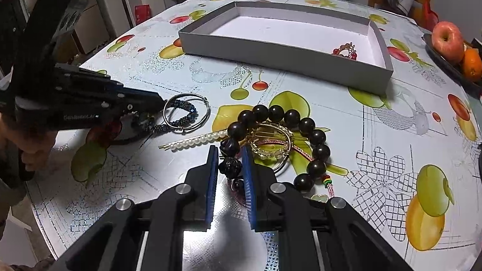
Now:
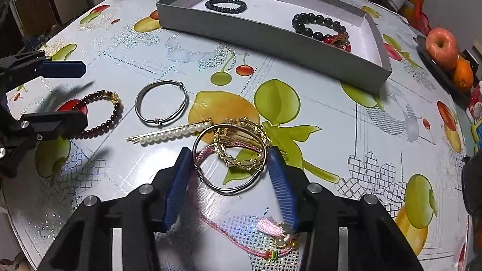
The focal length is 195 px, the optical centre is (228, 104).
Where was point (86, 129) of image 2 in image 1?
[121, 139]
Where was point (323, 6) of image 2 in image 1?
[331, 21]
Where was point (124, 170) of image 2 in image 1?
[156, 171]
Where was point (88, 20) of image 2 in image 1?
[115, 48]
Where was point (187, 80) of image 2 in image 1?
[210, 96]
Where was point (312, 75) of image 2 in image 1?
[321, 84]
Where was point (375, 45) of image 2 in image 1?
[379, 49]
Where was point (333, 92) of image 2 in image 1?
[341, 97]
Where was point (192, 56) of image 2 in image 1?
[214, 77]
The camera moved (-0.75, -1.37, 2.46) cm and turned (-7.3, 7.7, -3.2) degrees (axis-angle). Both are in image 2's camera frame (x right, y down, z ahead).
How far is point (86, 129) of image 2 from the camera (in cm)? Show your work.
Same point in image 1: (121, 139)
Lens distortion: too large to triangulate
Depth by eye: about 14.0 cm
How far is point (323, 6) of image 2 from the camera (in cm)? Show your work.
Same point in image 1: (331, 21)
Lens distortion: too large to triangulate
Depth by eye: about 28.9 cm
